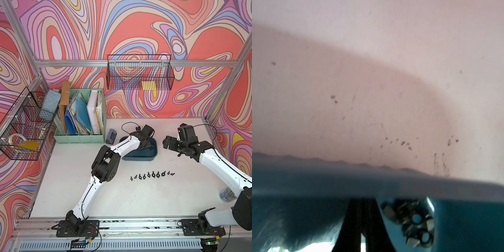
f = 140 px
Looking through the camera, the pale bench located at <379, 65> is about 107 mm away.
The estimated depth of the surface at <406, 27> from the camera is 116 mm.
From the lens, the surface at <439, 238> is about 121 mm away.
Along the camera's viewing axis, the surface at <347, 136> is 97 mm out.
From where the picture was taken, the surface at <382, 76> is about 107 mm away.
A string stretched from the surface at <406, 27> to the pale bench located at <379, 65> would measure 40 mm.
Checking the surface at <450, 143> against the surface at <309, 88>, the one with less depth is the surface at <309, 88>.
